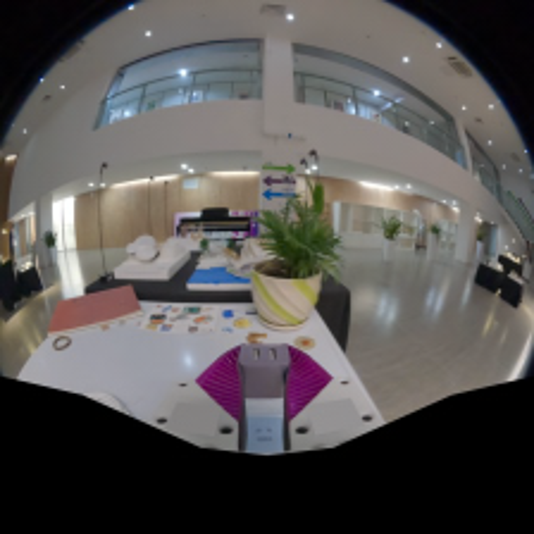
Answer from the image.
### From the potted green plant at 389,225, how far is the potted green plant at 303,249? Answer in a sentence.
The straight-line distance between the potted green plant at 389,225 and the potted green plant at 303,249 is 471.4 centimetres.

